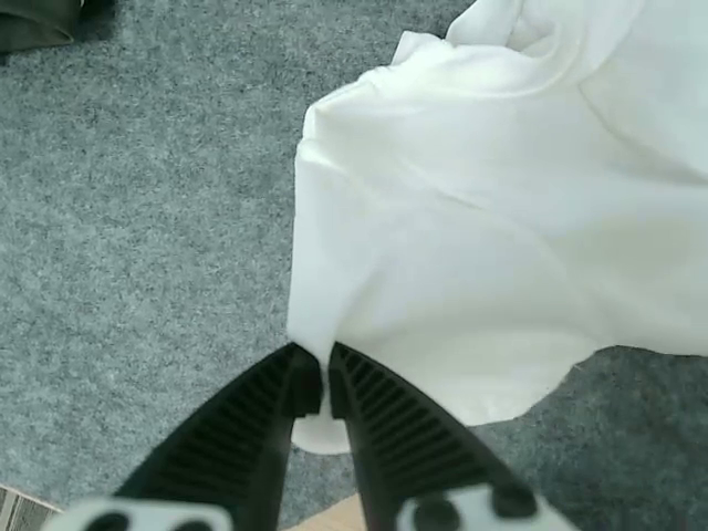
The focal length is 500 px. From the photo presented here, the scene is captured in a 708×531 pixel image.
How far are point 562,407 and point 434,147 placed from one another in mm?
144

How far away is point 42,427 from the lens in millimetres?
265

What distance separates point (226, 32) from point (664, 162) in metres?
0.195

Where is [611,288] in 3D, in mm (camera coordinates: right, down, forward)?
(103, 9, 200)

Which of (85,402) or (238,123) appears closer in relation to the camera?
(238,123)

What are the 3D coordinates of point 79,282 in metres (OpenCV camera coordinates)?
(-0.139, 0.008, 0.255)

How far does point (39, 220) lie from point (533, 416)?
0.263 m

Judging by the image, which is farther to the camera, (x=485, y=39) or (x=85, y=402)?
(x=85, y=402)

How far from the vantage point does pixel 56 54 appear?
241 mm

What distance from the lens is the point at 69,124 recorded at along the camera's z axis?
24.5cm

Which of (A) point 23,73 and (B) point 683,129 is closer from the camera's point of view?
(B) point 683,129

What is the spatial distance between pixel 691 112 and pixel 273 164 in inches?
6.86

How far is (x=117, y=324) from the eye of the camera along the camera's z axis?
0.842ft

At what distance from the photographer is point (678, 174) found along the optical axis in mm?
192

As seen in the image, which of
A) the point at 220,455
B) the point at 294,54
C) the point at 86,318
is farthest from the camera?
the point at 86,318

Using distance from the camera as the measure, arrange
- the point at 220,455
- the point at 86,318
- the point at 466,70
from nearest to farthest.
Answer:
the point at 220,455 → the point at 466,70 → the point at 86,318

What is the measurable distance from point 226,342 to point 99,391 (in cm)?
7.4

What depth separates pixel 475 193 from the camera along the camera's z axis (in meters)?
0.189

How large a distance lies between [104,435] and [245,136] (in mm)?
172

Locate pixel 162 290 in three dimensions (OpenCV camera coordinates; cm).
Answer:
(-9.6, 1.2, 25.3)

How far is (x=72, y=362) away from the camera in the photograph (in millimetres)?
260

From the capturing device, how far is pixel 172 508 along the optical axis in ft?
0.242

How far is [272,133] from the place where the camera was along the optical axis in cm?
23.8
